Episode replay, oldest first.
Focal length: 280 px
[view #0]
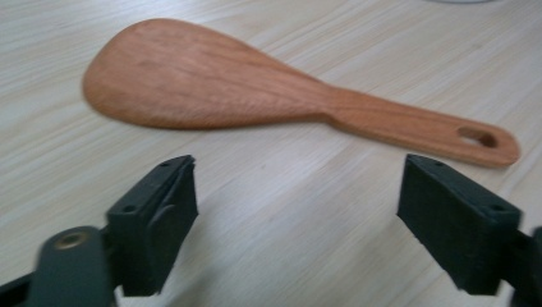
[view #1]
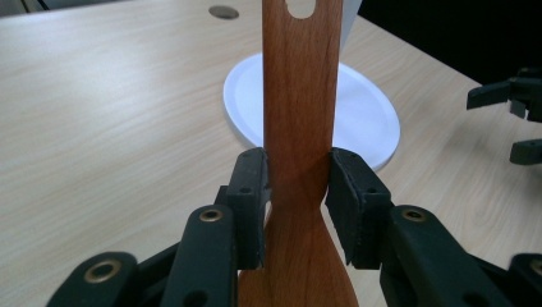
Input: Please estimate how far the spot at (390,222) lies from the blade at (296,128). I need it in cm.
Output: Estimated: 4 centimeters.
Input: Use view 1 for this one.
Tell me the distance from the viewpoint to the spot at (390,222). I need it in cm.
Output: Roughly 7 centimeters.
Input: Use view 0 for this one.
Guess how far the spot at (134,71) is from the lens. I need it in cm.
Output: The spot at (134,71) sits about 14 centimeters away.
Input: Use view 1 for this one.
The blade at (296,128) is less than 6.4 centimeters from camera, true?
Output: no
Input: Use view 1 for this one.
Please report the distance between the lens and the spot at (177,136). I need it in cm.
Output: Approximately 27 centimeters.
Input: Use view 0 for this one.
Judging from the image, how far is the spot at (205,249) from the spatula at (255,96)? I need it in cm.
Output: Around 7 centimeters, point to point.
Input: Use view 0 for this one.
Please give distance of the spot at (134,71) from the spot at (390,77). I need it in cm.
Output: Somewhere around 14 centimeters.
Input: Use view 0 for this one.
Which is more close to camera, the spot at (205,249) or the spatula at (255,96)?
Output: The spot at (205,249) is in front.
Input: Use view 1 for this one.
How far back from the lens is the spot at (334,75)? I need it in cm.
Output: Estimated at 9 centimeters.
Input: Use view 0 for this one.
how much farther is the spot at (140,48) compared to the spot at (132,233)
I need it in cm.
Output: Roughly 9 centimeters.
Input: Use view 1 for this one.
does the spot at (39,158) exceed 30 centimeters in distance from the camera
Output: no
